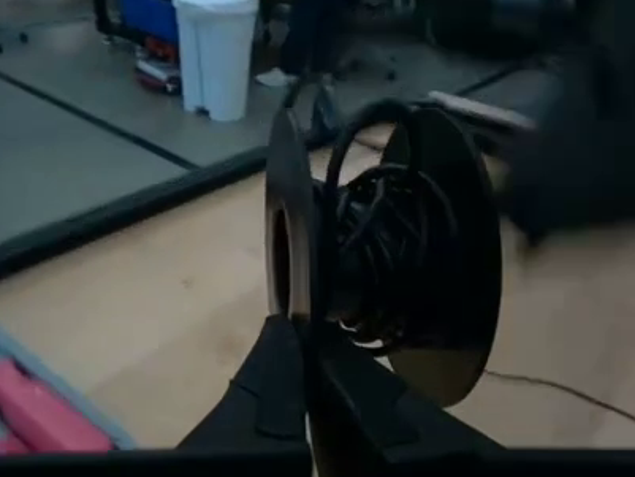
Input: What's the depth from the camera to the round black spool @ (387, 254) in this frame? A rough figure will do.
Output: 12 cm
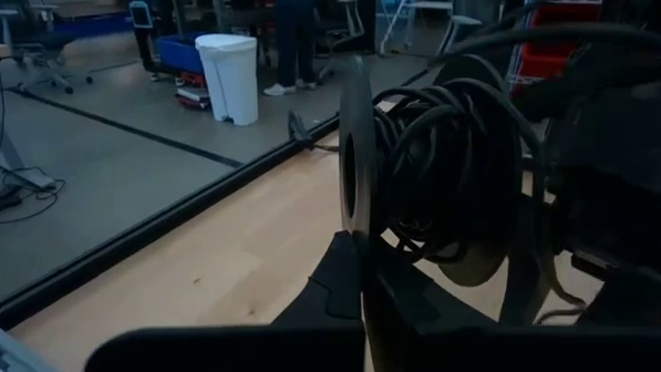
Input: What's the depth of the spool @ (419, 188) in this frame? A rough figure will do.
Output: 12 cm
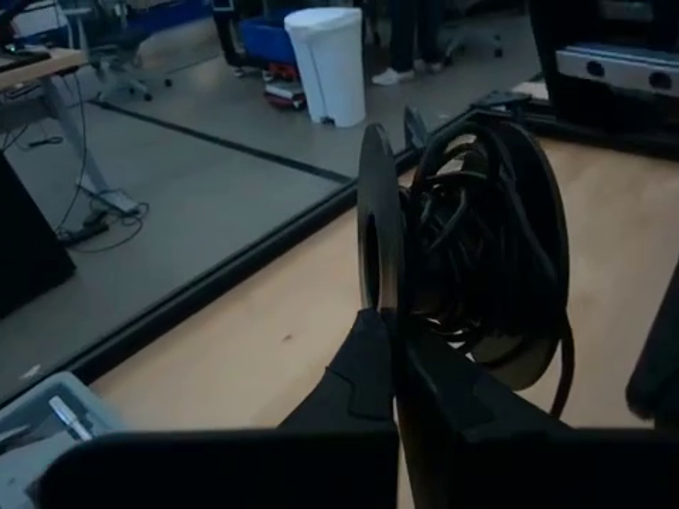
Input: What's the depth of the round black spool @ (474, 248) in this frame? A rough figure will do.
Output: 11 cm
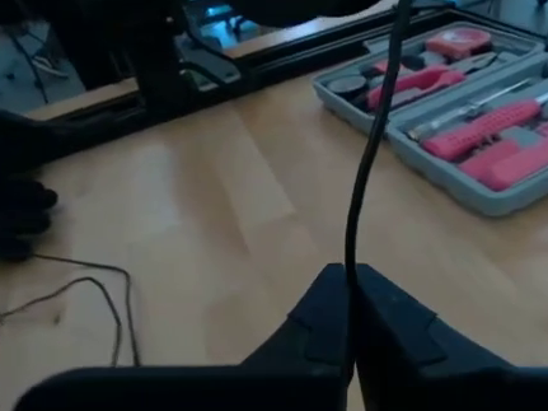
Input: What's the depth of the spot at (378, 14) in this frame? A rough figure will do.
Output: 55 cm
